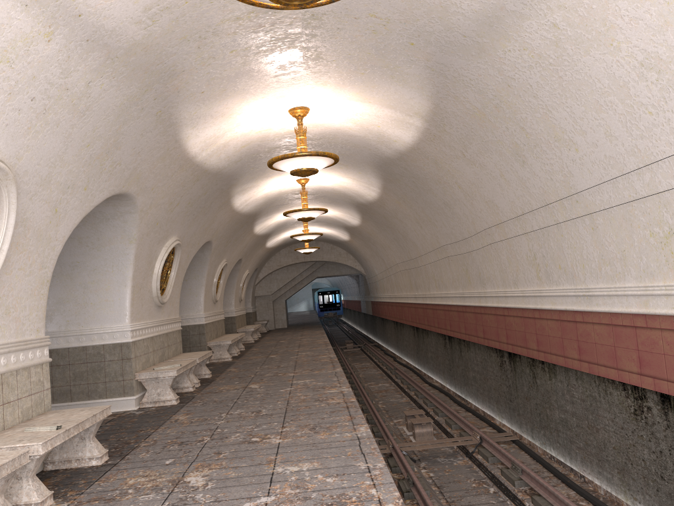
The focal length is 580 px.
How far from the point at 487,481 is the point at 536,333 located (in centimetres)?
200

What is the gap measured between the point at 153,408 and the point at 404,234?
796 cm

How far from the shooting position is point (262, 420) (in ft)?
22.4

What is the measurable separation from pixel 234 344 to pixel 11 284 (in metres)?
11.0

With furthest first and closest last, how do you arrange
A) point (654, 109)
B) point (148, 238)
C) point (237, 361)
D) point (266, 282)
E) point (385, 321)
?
point (266, 282) → point (385, 321) → point (237, 361) → point (148, 238) → point (654, 109)

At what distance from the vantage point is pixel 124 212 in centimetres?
784

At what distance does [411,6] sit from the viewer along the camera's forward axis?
5.14 m

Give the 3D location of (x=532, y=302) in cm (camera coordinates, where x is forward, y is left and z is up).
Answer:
(774, -259, -65)

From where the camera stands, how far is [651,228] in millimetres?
4874

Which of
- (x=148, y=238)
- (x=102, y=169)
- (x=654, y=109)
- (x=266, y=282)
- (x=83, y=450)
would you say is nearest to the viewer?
(x=654, y=109)

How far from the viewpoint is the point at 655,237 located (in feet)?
15.9

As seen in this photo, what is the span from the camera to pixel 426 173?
9.56 meters

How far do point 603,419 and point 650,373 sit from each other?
134 centimetres

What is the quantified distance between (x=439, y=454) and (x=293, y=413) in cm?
291

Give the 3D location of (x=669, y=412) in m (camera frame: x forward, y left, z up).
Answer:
(5.12, -2.91, -1.40)

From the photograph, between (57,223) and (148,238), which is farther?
(148,238)

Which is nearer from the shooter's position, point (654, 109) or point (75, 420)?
point (654, 109)

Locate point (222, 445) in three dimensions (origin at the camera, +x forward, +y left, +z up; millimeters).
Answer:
(5800, 1141, -1906)

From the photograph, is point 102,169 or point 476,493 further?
point 476,493

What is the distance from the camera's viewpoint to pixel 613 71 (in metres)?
4.36

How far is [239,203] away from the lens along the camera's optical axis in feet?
42.3

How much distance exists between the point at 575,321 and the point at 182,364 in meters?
5.87

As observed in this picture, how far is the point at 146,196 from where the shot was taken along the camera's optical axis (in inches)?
309
